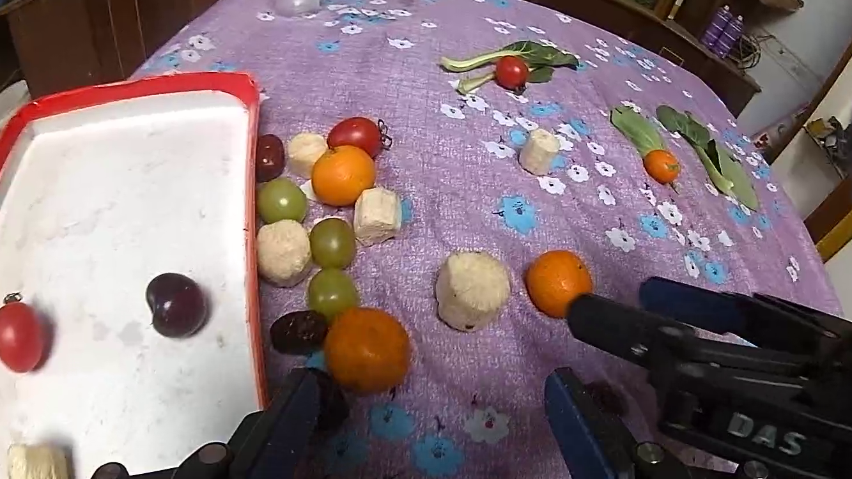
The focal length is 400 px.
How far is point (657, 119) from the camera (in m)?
0.413
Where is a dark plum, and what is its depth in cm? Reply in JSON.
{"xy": [178, 305], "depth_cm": 14.2}
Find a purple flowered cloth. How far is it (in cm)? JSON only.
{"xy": [451, 159], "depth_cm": 26.5}
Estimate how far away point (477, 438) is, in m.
0.165
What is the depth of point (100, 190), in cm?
17.3
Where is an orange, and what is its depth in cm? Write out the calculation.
Pixel: (366, 349)
Edges: (326, 336), (409, 366)
Apparent size = √((409 - 326)² + (366 - 336)²) = 88 px
Real size ≈ 3.6 cm
Depth = focal length · real size / apparent size = 400 · 3.6 / 88 = 16.4 cm
